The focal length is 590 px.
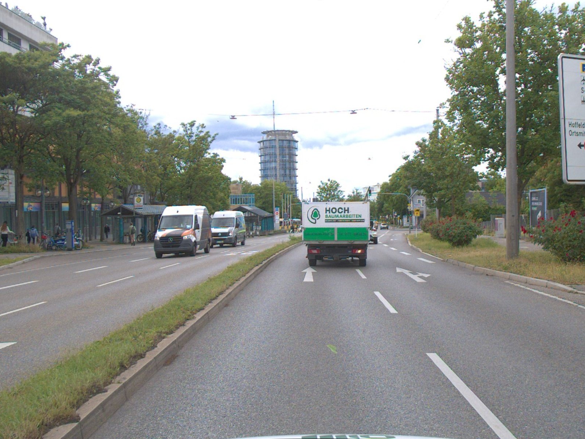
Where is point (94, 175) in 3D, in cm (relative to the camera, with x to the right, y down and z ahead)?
(-1453, -310, 4411)

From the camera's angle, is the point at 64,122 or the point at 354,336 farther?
the point at 64,122

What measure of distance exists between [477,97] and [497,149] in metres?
3.24

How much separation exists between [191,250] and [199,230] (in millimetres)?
1456

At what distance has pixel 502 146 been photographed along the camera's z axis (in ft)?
72.8

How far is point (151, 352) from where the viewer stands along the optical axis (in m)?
6.22

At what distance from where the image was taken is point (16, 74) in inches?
1304

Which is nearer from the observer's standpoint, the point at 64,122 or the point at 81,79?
the point at 64,122

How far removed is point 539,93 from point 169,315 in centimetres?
1622

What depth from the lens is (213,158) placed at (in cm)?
7546

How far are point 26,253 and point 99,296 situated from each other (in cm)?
2434

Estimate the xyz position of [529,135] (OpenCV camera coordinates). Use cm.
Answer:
(872, -297, 2140)

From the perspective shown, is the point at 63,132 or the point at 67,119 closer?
the point at 67,119

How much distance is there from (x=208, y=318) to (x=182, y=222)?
79.1 feet

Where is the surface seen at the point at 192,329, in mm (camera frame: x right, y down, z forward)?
(-1298, 1355, 7714)

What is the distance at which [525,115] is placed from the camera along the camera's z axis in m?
21.1

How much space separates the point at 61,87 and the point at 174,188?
41.4 m

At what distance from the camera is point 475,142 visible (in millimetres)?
20925

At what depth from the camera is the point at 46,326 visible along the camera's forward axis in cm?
933

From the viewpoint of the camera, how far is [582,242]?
52.9 ft

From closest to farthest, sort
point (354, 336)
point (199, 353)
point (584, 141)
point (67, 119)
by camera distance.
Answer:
point (199, 353)
point (354, 336)
point (584, 141)
point (67, 119)

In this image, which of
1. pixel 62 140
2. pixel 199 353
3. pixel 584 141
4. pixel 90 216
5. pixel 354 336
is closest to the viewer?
pixel 199 353

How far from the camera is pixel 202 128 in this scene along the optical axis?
74993mm
